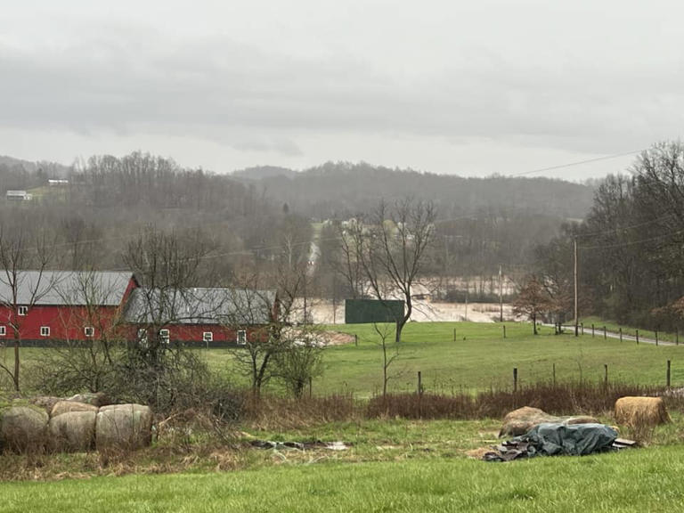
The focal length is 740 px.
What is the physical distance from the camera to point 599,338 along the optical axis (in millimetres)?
59875

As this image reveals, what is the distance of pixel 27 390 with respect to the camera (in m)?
25.2

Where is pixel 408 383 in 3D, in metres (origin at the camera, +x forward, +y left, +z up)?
(37.56, -3.35, -6.41)

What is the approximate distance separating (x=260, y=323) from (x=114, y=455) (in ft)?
63.6

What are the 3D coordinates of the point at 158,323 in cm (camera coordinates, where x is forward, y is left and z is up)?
(2702, 668, -244)

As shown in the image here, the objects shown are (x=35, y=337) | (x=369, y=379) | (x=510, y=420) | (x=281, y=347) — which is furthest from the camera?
(x=35, y=337)

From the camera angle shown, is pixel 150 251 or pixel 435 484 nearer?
pixel 435 484

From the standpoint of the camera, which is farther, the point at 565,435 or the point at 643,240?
the point at 643,240

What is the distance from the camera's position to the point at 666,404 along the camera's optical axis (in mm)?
22438

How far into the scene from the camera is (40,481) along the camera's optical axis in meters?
12.7

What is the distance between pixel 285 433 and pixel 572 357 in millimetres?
30587

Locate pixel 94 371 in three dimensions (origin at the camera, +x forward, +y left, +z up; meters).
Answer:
(24.41, 8.11, -3.78)

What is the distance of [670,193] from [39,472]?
64.2 m

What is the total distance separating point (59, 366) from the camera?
25.5 metres

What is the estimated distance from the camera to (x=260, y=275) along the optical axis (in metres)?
54.0

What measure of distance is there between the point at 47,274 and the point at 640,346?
47.3 meters

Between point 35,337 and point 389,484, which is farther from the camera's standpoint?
point 35,337

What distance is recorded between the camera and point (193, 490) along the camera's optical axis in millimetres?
10242

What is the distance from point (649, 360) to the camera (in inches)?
1619

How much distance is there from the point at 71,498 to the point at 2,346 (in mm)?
33411

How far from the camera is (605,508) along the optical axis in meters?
7.59

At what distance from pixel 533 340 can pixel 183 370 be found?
4133 centimetres

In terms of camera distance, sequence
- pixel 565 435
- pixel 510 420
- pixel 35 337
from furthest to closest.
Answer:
pixel 35 337 > pixel 510 420 > pixel 565 435
